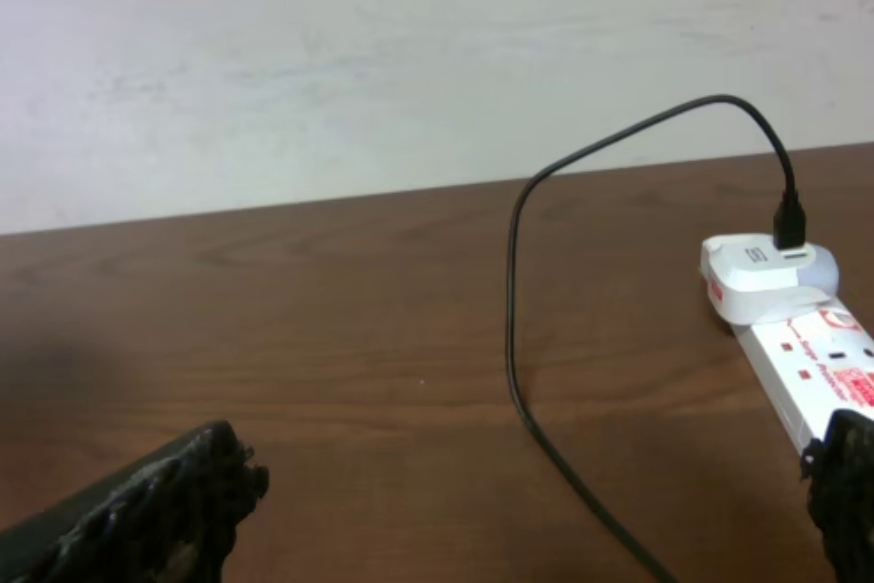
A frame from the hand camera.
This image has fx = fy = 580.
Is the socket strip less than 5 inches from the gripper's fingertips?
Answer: No
